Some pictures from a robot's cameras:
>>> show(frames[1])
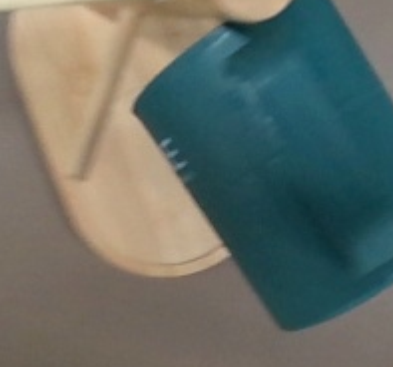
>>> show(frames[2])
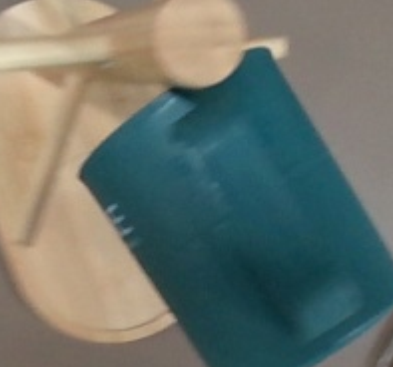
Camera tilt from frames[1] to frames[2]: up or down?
up

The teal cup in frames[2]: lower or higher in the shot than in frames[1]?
lower

